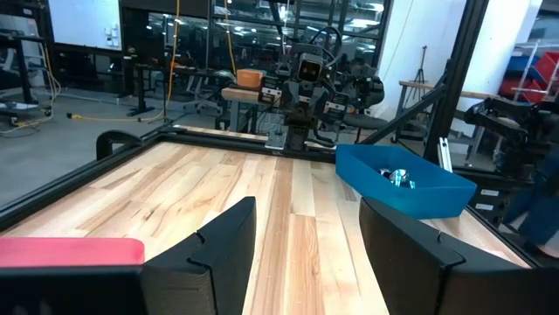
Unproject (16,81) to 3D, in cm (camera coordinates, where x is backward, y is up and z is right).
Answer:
(-383.9, 107.4, -364.8)

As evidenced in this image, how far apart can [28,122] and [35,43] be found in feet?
3.95

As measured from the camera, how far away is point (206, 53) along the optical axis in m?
4.56

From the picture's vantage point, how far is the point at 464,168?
797 mm

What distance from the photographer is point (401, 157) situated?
71.2 centimetres

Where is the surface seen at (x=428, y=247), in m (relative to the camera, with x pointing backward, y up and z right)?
(-0.066, -0.020, 0.034)

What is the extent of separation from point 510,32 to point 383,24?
1.89 metres

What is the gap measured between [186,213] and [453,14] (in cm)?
600.7

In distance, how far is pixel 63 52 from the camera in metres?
4.37

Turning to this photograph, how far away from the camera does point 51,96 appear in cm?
428.8

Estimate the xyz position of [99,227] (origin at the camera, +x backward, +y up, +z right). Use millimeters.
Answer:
(-378, -91, -247)

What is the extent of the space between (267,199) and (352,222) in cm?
15.5

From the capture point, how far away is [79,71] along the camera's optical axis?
4.71 m

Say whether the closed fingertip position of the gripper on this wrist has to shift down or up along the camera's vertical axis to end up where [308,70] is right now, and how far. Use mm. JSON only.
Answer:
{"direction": "up", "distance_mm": 209}

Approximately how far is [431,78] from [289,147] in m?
5.38

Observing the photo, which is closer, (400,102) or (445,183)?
(445,183)

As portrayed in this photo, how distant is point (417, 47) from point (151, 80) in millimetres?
4754

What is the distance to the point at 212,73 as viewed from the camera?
177.17 inches

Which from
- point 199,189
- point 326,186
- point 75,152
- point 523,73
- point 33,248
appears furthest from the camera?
point 523,73

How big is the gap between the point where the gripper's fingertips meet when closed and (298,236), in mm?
323

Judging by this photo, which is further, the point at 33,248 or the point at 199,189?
the point at 199,189

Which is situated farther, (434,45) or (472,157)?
(434,45)

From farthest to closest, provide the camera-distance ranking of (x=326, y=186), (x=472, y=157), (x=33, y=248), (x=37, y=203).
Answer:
(x=472, y=157) → (x=326, y=186) → (x=37, y=203) → (x=33, y=248)

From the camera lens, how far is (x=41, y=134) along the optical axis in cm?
309.0

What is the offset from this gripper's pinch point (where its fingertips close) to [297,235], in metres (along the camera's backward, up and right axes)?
(-0.311, -0.093, 0.012)

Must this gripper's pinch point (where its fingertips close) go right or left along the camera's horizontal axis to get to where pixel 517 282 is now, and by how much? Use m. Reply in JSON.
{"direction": "right", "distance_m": 0.026}

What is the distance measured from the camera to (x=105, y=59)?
183.68 inches
